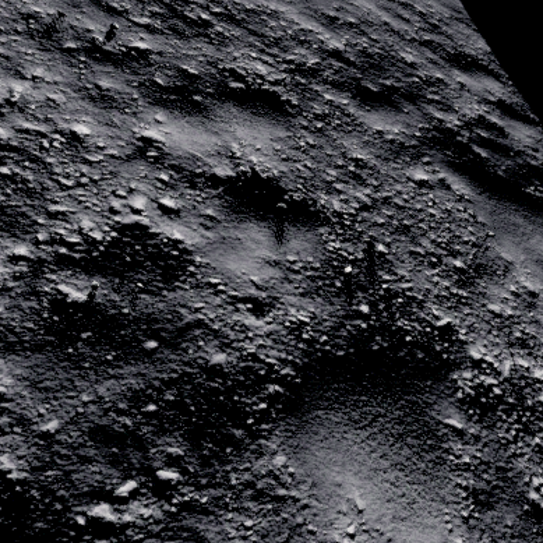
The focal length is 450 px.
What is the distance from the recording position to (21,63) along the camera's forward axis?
2675 mm

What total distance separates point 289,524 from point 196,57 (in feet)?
9.99

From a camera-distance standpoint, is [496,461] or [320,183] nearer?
[496,461]

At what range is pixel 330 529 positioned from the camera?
6.05ft

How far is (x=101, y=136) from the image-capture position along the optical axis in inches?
101

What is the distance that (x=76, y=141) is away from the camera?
2.49 meters

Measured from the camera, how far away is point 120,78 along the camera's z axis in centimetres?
289

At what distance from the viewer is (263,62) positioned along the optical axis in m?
3.63

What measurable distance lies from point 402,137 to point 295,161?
1284 millimetres

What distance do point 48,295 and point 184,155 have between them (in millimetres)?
1123

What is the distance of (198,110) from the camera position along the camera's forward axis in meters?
2.98

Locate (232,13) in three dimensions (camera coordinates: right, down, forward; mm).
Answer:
(-361, -2409, 3928)

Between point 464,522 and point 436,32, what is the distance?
19.9 feet

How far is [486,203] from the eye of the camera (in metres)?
3.58

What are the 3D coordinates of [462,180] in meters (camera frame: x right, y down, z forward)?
(1.68, -0.80, 3.65)

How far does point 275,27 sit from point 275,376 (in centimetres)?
345

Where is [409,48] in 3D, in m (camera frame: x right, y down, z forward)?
(1.71, -2.77, 5.03)

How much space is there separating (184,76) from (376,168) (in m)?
1.56

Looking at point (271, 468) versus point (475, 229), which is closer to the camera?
point (271, 468)

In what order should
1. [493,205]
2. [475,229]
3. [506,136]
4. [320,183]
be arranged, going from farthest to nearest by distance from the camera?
[506,136] > [493,205] > [475,229] > [320,183]

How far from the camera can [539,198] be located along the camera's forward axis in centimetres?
396

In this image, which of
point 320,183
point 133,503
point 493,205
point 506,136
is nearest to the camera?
point 133,503

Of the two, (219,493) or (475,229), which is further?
(475,229)
